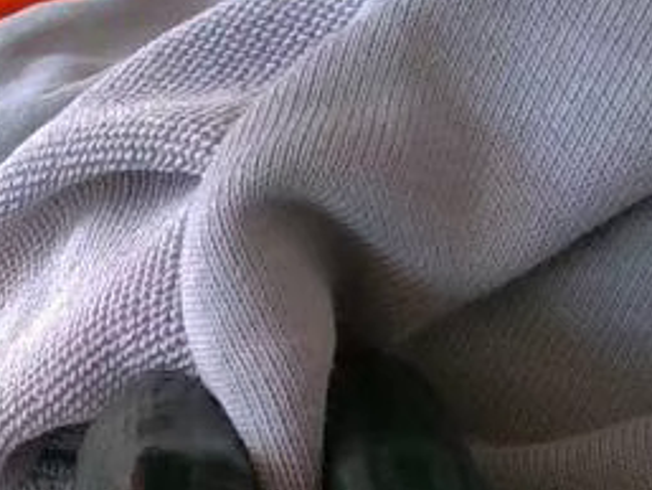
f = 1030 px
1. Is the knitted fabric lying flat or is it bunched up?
Bunched up in folds
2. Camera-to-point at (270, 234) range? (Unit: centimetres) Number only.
8.3
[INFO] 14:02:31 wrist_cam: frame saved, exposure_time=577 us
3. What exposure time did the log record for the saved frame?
The log recorded an exposure time of 577 us.
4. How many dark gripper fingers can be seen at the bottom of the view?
Two
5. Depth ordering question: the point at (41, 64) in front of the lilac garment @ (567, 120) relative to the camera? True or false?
False.
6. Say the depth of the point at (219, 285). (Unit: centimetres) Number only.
8.0
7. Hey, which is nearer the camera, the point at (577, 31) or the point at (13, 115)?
point at (577, 31)
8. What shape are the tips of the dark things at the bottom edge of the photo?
Rounded
